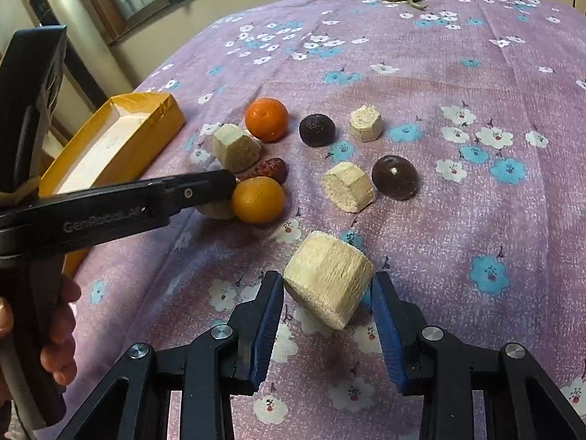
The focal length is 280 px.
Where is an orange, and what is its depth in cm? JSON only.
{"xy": [268, 116], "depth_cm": 20.6}
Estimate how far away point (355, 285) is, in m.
0.11
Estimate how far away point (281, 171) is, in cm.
18.7
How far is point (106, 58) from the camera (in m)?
1.29
